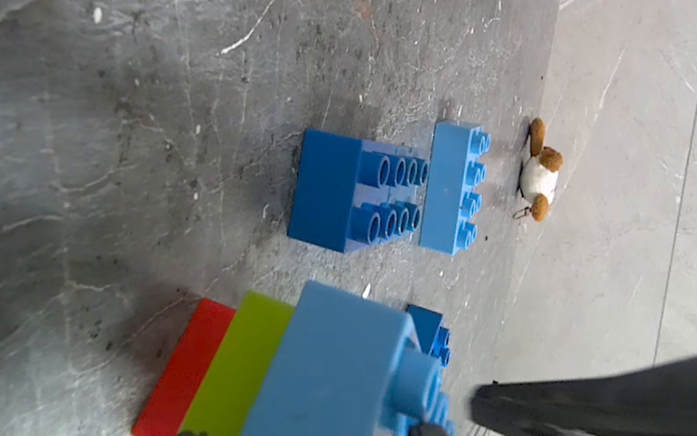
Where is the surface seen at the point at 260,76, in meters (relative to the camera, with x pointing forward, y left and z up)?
(0.146, 0.023, 0.035)

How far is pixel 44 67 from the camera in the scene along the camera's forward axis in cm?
8.8

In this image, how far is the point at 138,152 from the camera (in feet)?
0.368

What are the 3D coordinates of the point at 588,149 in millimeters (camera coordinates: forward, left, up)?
(794, -309, 90)

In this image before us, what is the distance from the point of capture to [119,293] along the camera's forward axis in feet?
0.384

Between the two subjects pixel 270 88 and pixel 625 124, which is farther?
pixel 625 124

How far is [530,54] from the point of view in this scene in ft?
1.919

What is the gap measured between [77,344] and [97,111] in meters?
0.041

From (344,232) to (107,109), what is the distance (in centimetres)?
8.5

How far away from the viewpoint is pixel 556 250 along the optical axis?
817 millimetres

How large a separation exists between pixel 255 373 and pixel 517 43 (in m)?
0.456

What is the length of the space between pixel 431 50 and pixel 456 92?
0.069m

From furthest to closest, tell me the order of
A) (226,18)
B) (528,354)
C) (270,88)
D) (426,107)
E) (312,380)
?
1. (528,354)
2. (426,107)
3. (270,88)
4. (226,18)
5. (312,380)

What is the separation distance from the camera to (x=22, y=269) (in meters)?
0.094

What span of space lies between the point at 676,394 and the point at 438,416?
0.067 metres

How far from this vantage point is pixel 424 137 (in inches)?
11.63

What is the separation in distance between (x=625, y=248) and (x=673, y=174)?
0.339 feet

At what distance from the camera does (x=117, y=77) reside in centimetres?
10.3

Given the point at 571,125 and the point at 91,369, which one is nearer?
the point at 91,369

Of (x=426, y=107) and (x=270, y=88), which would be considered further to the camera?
(x=426, y=107)

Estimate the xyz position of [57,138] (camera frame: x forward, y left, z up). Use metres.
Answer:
(0.094, 0.048, 0.013)

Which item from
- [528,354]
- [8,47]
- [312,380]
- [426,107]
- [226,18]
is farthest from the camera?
[528,354]

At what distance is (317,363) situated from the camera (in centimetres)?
10.5
